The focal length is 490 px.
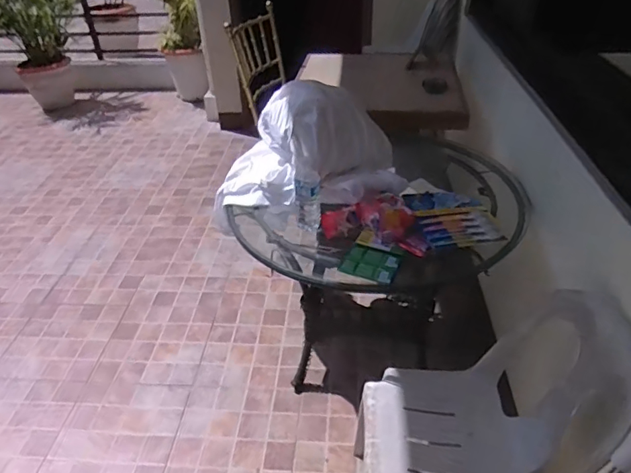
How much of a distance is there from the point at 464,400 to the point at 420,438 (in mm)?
143

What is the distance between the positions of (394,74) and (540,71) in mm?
698

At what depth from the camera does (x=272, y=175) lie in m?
1.411

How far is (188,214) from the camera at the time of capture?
2775mm

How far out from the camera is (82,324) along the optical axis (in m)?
2.068

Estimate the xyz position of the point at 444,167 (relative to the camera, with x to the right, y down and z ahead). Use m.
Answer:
(0.695, -0.372, 2.638)

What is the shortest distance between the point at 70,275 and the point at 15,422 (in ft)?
2.748

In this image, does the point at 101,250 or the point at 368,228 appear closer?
the point at 368,228

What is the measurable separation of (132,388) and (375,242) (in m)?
1.139

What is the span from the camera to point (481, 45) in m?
2.207

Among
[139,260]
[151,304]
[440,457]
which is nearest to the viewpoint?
[440,457]

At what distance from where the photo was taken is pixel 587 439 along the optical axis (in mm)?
914

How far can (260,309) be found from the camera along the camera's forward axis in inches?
83.66

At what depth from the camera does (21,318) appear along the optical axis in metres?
2.133

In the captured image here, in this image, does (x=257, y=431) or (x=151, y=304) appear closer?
(x=257, y=431)

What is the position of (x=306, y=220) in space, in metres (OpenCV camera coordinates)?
(-0.024, -0.042, 1.287)

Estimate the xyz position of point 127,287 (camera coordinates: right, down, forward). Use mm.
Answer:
(-879, 238, 2289)

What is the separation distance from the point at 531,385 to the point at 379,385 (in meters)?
0.376

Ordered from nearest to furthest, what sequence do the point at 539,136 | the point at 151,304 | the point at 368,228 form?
the point at 368,228
the point at 539,136
the point at 151,304

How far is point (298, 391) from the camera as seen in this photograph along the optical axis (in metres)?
1.760

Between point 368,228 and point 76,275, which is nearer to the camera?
point 368,228

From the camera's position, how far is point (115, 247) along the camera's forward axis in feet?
8.342

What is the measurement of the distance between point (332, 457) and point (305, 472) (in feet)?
0.317
